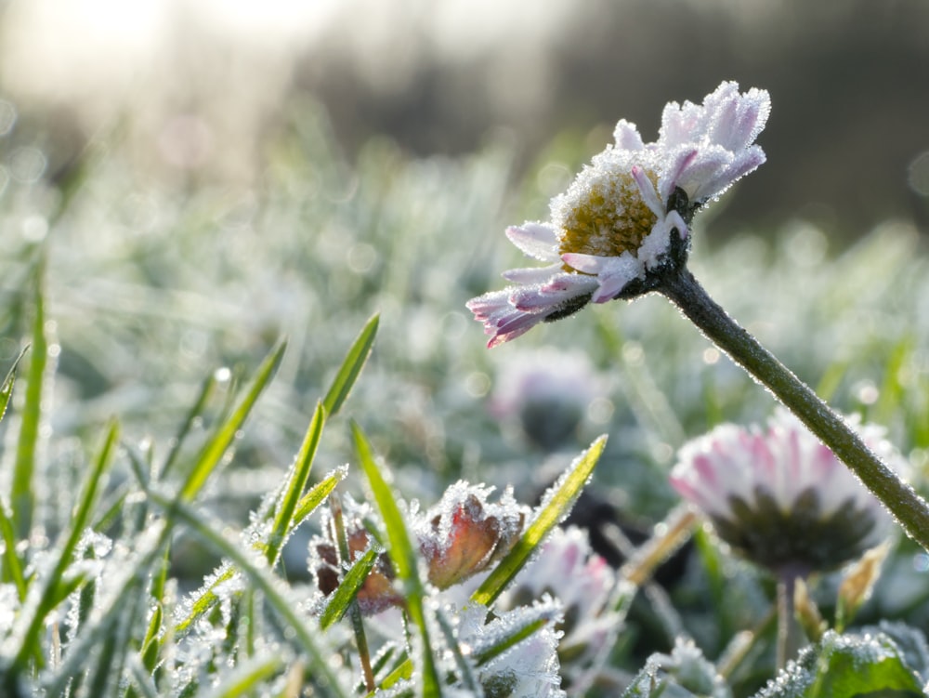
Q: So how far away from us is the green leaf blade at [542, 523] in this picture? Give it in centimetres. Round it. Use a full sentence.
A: In this image, the depth of the green leaf blade at [542, 523] is roughly 10 centimetres.
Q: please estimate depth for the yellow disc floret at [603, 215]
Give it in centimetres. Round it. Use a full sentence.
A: The camera is separated from the yellow disc floret at [603, 215] by 10 centimetres.
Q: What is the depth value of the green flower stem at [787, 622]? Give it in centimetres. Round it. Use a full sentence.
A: The estimated depth of the green flower stem at [787, 622] from the camera is 12 centimetres.
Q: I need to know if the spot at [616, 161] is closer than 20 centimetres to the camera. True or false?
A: true
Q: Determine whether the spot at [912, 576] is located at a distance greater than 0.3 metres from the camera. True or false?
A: false
